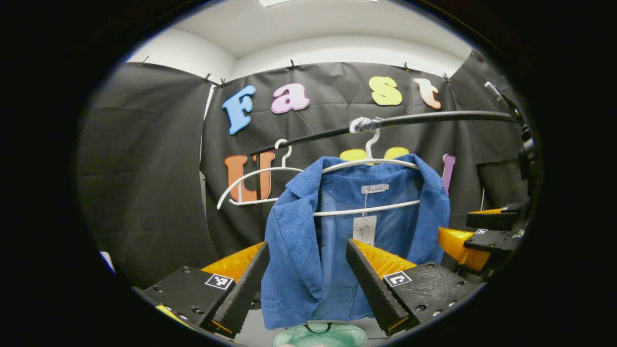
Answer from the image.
Q1. Camera distance of the blue corduroy jacket @ (x=308, y=240), in mm?
A1. 194 mm

Q2. Could you estimate how far the surface at (x=352, y=201) is from the camera, in mm?
A2. 271 mm

Q3. How far away does the surface at (x=234, y=241) sit from the point where this was shot, in mm?
A3. 754 mm

Q4. Which of the surface at (x=289, y=119) or the surface at (x=351, y=278) is the shorter distance from the camera?
A4. the surface at (x=351, y=278)

Q5. Is the separation between the surface at (x=271, y=279) and the camera under 400 mm? Write 1 for yes and 0 for no.
A5. 1

